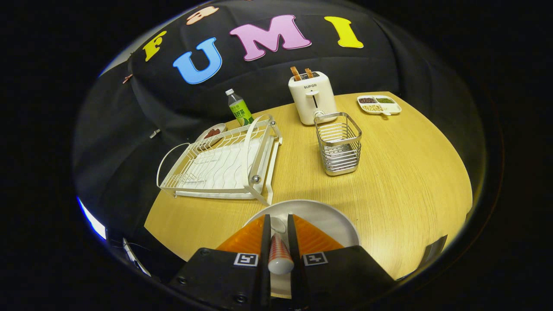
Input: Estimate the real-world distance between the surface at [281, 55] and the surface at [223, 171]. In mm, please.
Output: Approximately 651 mm
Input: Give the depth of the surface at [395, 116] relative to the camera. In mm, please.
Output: Approximately 325 mm
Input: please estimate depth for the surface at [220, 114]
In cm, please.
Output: Approximately 76.7 cm
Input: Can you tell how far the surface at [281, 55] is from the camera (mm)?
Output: Approximately 497 mm
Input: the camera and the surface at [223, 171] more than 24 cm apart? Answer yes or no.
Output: Yes
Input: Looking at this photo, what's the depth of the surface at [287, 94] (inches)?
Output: Approximately 26.2 in
